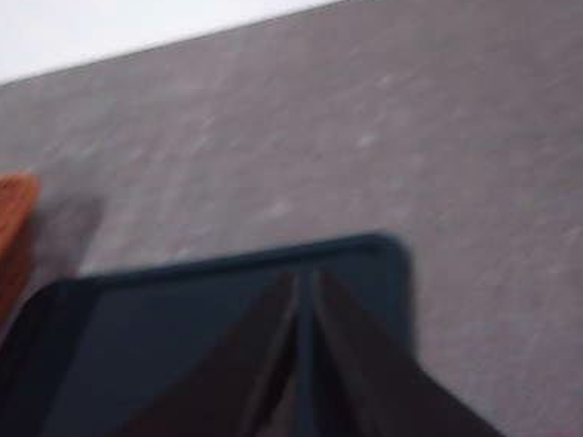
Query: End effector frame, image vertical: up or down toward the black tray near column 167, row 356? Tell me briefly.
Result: That's a move down.
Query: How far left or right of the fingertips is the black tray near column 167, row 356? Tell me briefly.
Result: Probably 79 millimetres to the left.
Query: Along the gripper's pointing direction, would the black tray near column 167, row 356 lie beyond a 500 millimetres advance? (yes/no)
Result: No.
